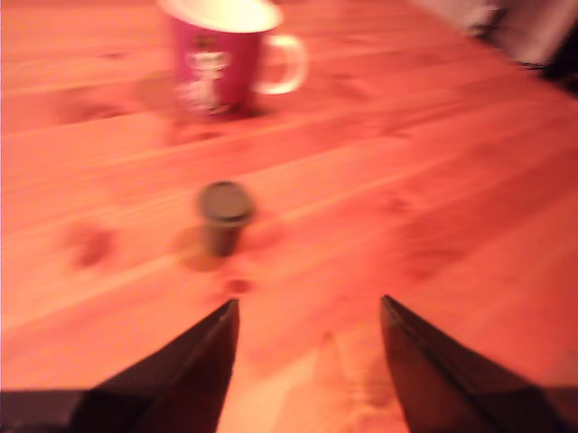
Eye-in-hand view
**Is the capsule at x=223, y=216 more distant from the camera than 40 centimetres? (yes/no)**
No

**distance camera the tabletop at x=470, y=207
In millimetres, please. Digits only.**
351

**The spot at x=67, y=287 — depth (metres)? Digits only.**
0.219

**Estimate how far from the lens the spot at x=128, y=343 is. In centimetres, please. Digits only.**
20.7

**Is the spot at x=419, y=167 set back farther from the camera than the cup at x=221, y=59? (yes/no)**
Yes

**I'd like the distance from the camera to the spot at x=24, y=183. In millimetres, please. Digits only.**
258

